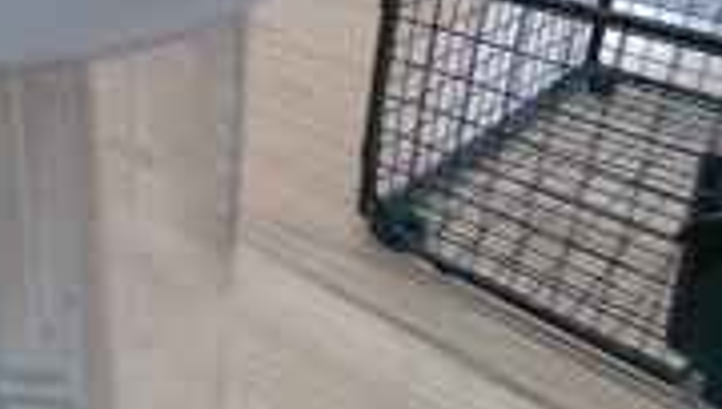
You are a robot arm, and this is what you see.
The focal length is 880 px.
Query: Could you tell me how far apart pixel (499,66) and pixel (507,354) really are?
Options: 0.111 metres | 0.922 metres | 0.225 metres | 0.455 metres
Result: 0.225 metres
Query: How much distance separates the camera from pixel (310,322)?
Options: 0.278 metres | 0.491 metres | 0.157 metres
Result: 0.278 metres
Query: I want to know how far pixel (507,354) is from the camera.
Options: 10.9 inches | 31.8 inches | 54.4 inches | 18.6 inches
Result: 10.9 inches
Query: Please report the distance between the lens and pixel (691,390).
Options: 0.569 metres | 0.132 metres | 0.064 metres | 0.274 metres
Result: 0.274 metres
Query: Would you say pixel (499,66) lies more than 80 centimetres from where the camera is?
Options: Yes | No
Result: No
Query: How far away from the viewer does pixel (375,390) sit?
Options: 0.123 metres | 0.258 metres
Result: 0.258 metres
